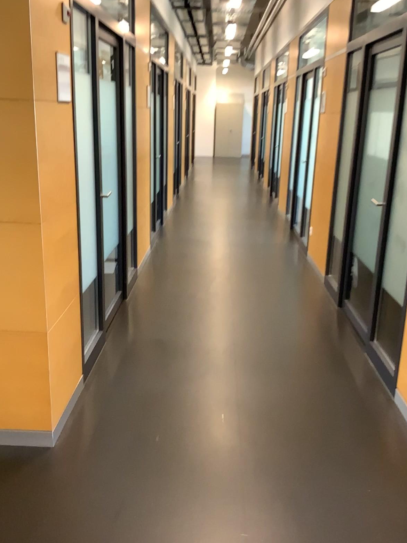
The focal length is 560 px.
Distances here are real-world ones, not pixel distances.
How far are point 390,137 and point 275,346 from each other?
5.10ft

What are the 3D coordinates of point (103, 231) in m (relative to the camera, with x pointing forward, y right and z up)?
(3.72, -0.67, 0.27)

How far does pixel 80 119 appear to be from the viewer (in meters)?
3.27

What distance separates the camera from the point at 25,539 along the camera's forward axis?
2.07m

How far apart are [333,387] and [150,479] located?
1345mm

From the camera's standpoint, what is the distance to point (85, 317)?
353cm

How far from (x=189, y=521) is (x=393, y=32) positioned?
2983 millimetres

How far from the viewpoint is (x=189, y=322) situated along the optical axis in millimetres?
4170

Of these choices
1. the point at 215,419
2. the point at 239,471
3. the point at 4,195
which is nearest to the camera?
the point at 4,195

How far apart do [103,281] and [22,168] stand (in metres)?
1.60

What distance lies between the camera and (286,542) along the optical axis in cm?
210

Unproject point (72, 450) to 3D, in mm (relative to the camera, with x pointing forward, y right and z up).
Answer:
(2621, -617, -842)

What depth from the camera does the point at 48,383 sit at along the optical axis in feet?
8.54

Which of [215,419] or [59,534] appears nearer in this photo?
[59,534]

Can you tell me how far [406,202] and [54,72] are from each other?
1.91m

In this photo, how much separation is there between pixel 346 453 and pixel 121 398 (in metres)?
1.24

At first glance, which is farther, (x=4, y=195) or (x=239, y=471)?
(x=239, y=471)

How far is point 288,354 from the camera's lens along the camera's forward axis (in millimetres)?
3736

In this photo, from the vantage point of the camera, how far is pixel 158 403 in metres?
3.07

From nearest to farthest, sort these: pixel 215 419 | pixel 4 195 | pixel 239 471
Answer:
1. pixel 4 195
2. pixel 239 471
3. pixel 215 419

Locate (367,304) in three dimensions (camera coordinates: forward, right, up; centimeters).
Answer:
(369, 109, -22)

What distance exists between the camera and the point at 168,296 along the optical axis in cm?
466
